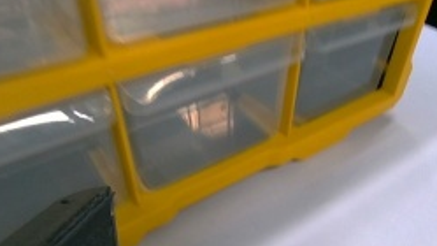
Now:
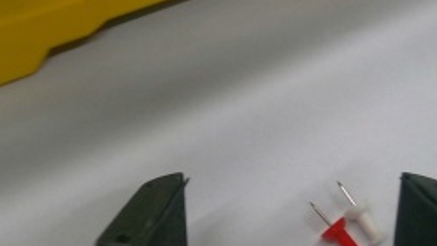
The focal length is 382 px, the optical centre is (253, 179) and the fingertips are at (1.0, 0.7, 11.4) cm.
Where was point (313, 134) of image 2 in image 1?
out of view
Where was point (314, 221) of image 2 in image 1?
out of view
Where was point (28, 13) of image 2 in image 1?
[141, 216]
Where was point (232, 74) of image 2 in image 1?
[252, 238]
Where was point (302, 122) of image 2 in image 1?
out of view
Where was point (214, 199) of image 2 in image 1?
out of view
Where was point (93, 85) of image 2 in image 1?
out of view
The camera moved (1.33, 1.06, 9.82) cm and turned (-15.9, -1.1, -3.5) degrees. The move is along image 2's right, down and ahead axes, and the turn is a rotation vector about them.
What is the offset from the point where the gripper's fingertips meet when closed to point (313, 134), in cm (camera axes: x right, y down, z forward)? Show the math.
Match in image 1: out of view, so can't triangulate
Depth: about 13.9 cm
Right of the camera = (x - centre x) * depth / focal length = (313 - 253) * 13.9 / 382 = 2.2 cm
Down from the camera = (y - centre y) * depth / focal length = (134 - 179) * 13.9 / 382 = -1.6 cm
From the fingertips = (right, down, depth) - fingertips = (2.2, -1.6, 13.9) - (1.0, 0.7, 11.4) = (1.2, -2.3, 2.5) cm
If I closed now, would that point be between the fingertips? no
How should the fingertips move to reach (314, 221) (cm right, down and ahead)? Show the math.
Match in image 1: out of view, so can't triangulate
Depth: about 12.2 cm
Right of the camera = (x - centre x) * depth / focal length = (314 - 253) * 12.2 / 382 = 1.9 cm
Down from the camera = (y - centre y) * depth / focal length = (221 - 179) * 12.2 / 382 = 1.3 cm
From the fingertips = (right, down, depth) - fingertips = (1.9, 1.3, 12.2) - (1.0, 0.7, 11.4) = (0.9, 0.6, 0.8) cm
If I closed now, would that point be between the fingertips? maybe
